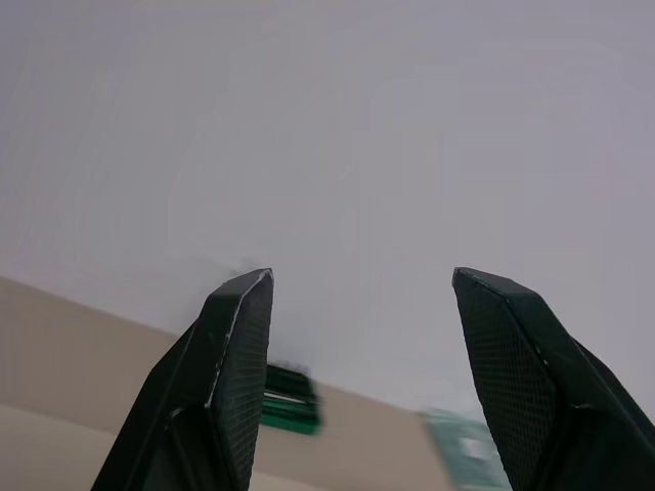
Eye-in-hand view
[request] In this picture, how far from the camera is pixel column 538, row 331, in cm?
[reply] Approximately 7 centimetres.
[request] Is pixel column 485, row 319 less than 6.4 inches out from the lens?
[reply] Yes.
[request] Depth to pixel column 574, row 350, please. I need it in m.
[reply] About 0.06 metres from the camera.
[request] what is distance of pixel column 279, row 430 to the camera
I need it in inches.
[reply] It's about 19 inches away.
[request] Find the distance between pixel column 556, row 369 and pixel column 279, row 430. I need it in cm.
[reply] I get 48 centimetres.
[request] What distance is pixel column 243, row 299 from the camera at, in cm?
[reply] Somewhere near 8 centimetres.
